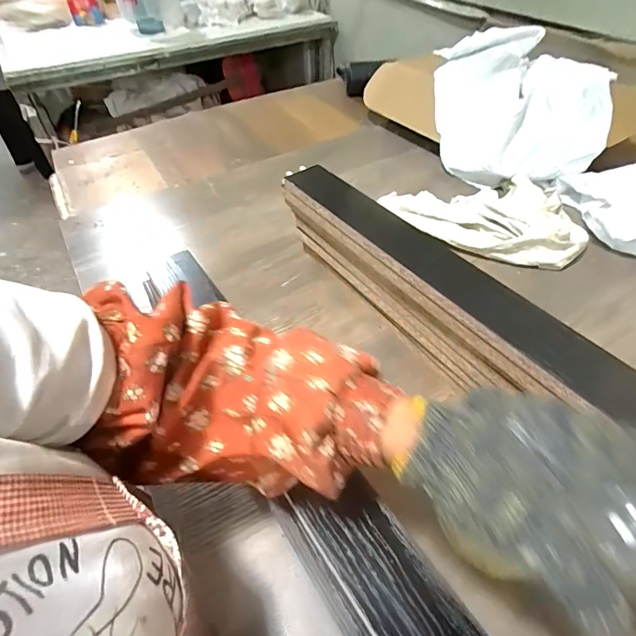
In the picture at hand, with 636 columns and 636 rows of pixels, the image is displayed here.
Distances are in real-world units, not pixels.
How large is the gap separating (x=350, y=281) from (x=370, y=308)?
44 mm

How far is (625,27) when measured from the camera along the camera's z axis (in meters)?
1.493

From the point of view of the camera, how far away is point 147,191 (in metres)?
0.762

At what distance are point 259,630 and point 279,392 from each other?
0.714 feet

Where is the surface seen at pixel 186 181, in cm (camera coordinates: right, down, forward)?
(-25.2, -26.1, 77.7)

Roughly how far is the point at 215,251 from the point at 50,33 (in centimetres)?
211.2

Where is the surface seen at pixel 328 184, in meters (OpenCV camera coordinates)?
(0.014, -0.176, 0.537)

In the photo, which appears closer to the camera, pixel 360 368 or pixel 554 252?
pixel 360 368

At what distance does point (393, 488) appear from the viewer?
1.205 feet

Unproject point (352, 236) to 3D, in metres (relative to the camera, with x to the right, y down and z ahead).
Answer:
(0.038, -0.090, 0.448)

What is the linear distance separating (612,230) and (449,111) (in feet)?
1.094

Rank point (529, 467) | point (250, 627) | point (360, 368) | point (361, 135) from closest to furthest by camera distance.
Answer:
point (529, 467) → point (360, 368) → point (250, 627) → point (361, 135)

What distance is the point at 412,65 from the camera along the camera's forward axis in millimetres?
831

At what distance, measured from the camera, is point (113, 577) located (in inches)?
6.84

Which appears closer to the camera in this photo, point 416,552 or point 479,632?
point 479,632

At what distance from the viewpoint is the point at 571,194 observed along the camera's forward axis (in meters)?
0.669

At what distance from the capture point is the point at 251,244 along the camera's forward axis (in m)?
0.625

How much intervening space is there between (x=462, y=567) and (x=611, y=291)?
0.414 metres

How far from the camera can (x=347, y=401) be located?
22.1 cm

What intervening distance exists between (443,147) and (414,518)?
618mm

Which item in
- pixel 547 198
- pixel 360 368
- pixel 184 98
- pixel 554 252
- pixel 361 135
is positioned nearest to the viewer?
pixel 360 368

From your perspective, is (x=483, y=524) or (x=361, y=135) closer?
(x=483, y=524)

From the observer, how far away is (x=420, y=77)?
0.840 m
